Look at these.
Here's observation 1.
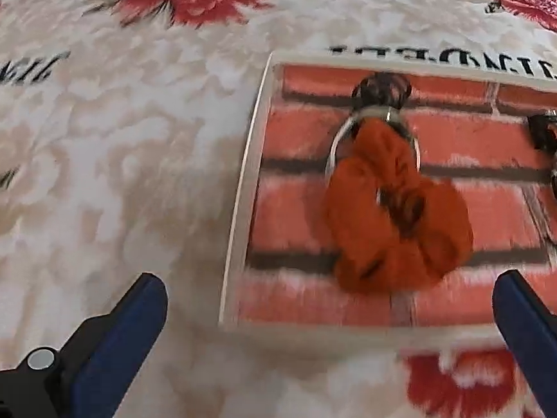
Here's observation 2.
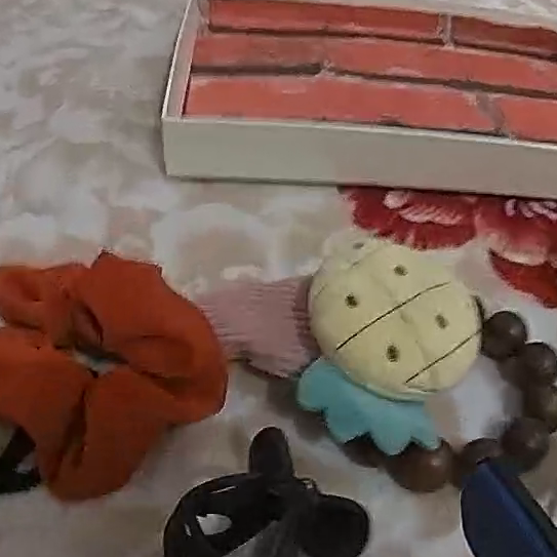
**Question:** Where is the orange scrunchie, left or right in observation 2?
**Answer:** left

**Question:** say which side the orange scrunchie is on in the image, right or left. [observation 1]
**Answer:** right

